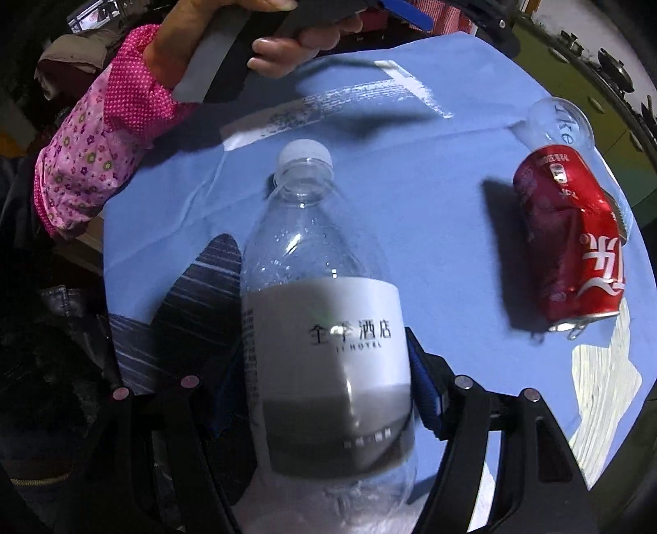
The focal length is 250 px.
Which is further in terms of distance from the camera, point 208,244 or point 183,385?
point 208,244

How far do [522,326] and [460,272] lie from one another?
6.0 centimetres

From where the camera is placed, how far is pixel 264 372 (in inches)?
3.12

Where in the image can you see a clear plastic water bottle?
(324, 312)

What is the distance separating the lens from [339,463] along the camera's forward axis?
0.064 meters

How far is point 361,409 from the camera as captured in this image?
7.1cm

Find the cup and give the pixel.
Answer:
(558, 124)

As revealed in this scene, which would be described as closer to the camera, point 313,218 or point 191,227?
point 313,218

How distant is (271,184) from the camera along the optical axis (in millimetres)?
154

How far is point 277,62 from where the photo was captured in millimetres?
109

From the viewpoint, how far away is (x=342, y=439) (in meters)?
0.067

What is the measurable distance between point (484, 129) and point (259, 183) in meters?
0.207

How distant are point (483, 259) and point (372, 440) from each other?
0.415ft

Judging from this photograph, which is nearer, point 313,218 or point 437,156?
point 313,218

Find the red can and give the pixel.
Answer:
(570, 238)

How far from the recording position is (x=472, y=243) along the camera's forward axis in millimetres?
142

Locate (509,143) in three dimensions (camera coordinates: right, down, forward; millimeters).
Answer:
(175, -120, 172)

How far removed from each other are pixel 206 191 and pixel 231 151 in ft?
0.124

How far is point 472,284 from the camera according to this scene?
0.134 meters

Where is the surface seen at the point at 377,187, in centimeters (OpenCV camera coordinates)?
(3.3, -5.2, 15.3)
